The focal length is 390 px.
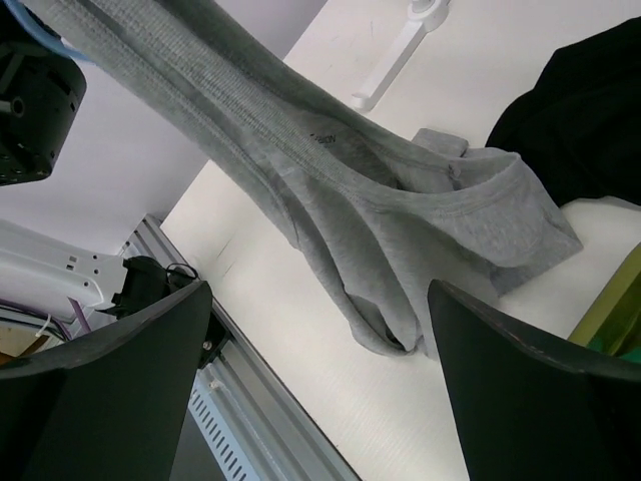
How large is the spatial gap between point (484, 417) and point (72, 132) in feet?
2.563

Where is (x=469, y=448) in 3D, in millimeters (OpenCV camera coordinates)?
(42, 58, 111)

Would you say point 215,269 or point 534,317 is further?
point 215,269

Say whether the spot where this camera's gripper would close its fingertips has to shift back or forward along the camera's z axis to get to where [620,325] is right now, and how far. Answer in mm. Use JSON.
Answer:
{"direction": "forward", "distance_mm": 94}

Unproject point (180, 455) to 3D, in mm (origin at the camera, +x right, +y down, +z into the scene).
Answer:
(-193, 286, 529)

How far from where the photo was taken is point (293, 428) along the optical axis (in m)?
0.452

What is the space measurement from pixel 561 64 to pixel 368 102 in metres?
0.249

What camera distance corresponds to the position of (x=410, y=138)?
53.3cm

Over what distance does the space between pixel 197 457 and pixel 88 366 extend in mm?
520

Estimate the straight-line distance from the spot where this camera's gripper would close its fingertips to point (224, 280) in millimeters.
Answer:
497

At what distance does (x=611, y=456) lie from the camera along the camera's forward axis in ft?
0.198

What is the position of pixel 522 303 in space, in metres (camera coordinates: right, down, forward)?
(0.195, 0.056, 0.378)

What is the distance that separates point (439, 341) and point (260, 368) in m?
0.413

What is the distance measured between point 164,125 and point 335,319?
54.0cm

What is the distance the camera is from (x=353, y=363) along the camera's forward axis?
1.467 ft

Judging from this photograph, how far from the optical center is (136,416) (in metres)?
0.092

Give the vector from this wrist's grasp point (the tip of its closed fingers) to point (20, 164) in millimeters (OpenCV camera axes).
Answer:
(-167, -63, 66)

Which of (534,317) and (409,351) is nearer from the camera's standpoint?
(534,317)

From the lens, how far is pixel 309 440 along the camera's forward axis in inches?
17.17

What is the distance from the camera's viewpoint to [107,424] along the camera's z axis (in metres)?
0.080

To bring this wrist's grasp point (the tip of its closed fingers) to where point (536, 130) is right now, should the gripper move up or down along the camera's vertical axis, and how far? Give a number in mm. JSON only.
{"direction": "up", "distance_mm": 140}

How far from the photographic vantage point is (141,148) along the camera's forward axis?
2.488 feet

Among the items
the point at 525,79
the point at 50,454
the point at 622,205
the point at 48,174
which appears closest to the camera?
the point at 50,454

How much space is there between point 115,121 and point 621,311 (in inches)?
30.64

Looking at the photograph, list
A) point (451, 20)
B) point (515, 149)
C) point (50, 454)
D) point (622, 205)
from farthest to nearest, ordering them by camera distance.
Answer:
point (451, 20) → point (515, 149) → point (622, 205) → point (50, 454)

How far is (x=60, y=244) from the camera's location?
0.496 metres

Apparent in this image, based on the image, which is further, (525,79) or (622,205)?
(525,79)
